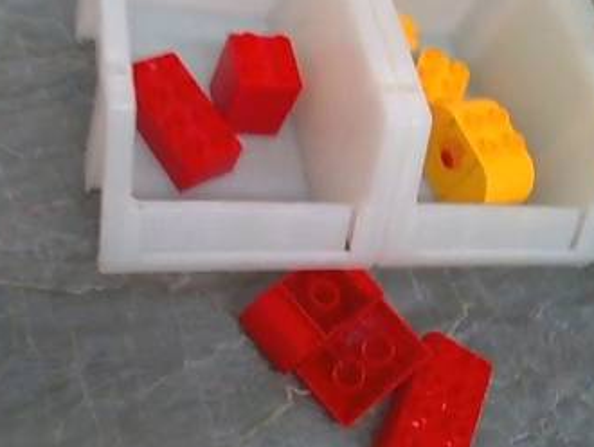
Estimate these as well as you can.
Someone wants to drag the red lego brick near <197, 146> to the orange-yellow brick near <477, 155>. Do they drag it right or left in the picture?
right
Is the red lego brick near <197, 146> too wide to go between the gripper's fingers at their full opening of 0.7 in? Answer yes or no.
yes
